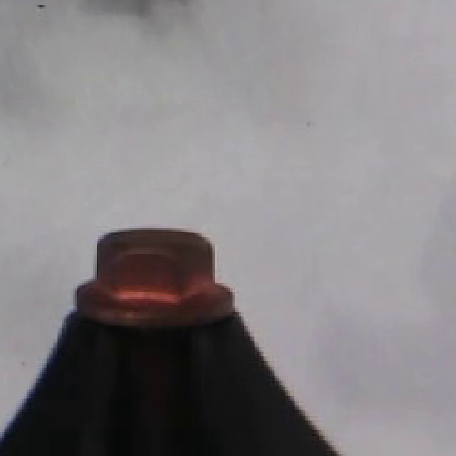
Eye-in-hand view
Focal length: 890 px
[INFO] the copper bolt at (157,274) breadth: 0.015 meters.
